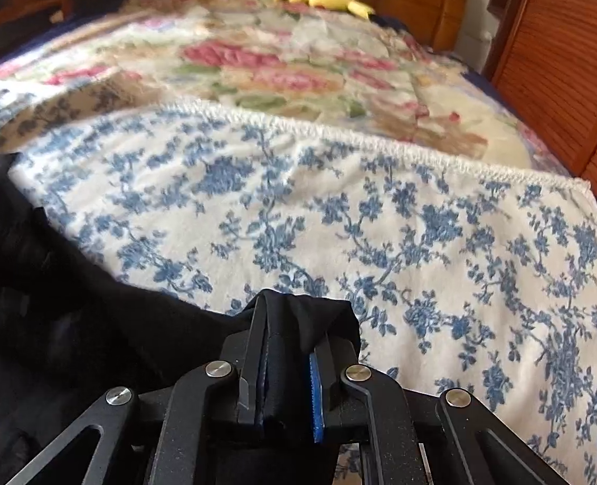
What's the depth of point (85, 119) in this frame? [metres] 0.344
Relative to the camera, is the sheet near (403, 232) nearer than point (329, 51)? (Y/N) Y.
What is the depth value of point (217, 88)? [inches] 18.6
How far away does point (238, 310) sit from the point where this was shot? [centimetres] 21.7
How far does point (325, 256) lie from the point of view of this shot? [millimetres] 266
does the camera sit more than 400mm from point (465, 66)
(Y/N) Y.
